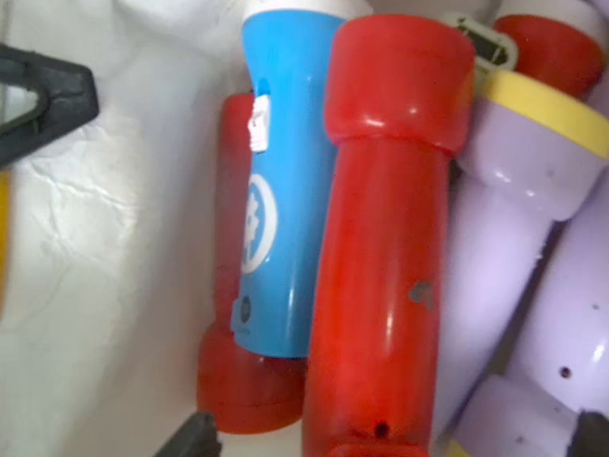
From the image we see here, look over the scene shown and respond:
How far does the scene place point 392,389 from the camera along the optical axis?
0.452 feet

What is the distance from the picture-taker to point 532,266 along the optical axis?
16.2cm

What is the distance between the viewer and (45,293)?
16.8cm

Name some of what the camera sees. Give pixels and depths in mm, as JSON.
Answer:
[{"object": "blue flashlight", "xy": [282, 190], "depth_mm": 173}, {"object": "red flashlight", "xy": [376, 256], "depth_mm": 139}]

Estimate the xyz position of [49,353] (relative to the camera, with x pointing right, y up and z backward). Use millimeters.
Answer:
(-67, -30, -166)

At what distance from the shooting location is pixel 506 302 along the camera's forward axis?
0.160 m

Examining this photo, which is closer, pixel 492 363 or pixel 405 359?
pixel 405 359

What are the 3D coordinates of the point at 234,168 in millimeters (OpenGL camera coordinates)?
(-24, 21, -200)

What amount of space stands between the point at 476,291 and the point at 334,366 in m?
0.048

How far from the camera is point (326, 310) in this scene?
0.481 feet

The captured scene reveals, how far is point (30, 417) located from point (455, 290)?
0.118m

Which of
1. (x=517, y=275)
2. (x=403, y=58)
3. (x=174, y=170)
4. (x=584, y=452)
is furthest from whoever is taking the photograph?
(x=174, y=170)

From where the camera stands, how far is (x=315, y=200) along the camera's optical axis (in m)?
0.172

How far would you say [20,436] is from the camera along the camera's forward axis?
6.20 inches

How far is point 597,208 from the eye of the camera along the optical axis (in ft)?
0.513

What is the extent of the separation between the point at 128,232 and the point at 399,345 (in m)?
0.088

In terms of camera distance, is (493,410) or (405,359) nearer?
(405,359)

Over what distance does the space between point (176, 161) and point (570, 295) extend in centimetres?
13.2
